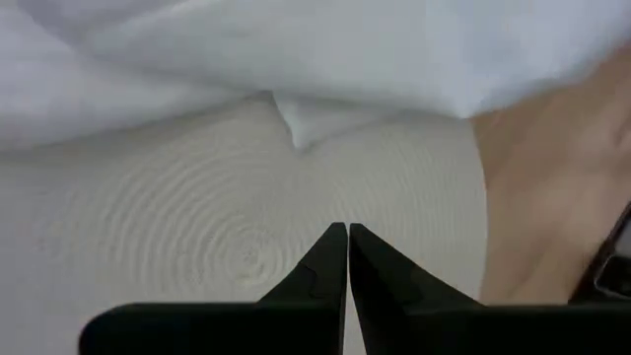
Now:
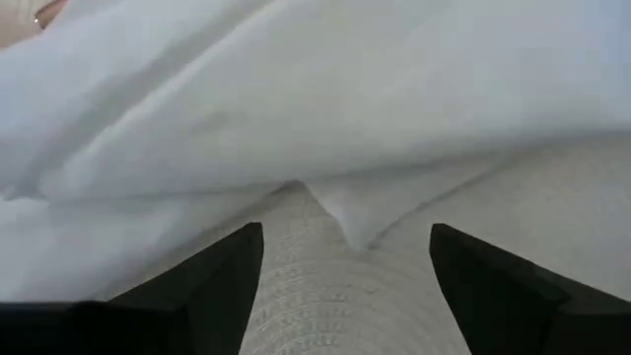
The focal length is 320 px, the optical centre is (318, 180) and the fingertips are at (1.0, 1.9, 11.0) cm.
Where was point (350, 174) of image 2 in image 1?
[304, 98]
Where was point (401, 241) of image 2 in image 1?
[324, 152]
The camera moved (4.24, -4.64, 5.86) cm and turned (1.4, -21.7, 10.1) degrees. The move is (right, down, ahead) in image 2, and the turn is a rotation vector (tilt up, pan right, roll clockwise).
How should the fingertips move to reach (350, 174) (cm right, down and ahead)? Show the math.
Match in image 1: (304, 98)
Lens distortion: small
Without the rotation = (304, 98) rotated by (-1.4, 21.7, -10.1) degrees = (414, 95)
Disparity in y = 95 - 174 = -79 px
Pixels from centre = 95 - 180 = -85 px
Depth = (focal length * move down - pixels from centre * move ahead) / disparity = (320 * (-4.64) - (-85) * 5.86) / (-79) = (-1484.8 - (-498.1)) / (-79) = -986.7 / (-79) = 12.5 cm
Right of the camera = (x - centre x) * depth / focal length = (350 - 318) * 12.5 / 320 = 1.2 cm
Down from the camera = (y - centre y) * depth / focal length = (174 - 180) * 12.5 / 320 = -0.2 cm
Offset = (right, down, depth) - fingertips = (1.2, -0.2, 12.5) - (1.0, 1.9, 11.0) = (0.2, -2.1, 1.5) cm
Between the fingers? no
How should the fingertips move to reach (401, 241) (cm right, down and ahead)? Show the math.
Match in image 1: (324, 152)
Lens distortion: small
Without the rotation = (324, 152) rotated by (-1.4, 21.7, -10.1) degrees = (447, 146)
Disparity in y = 146 - 241 = -95 px
Pixels from centre = 146 - 180 = -34 px
Depth = (focal length * move down - pixels from centre * move ahead) / disparity = (320 * (-4.64) - (-34) * 5.86) / (-95) = (-1484.8 - (-199.24)) / (-95) = -1285.56 / (-95) = 13.5 cm
Right of the camera = (x - centre x) * depth / focal length = (401 - 318) * 13.5 / 320 = 3.5 cm
Down from the camera = (y - centre y) * depth / focal length = (241 - 180) * 13.5 / 320 = 2.6 cm
Offset = (right, down, depth) - fingertips = (3.5, 2.6, 13.5) - (1.0, 1.9, 11.0) = (2.5, 0.7, 2.5) cm
Between the fingers? no
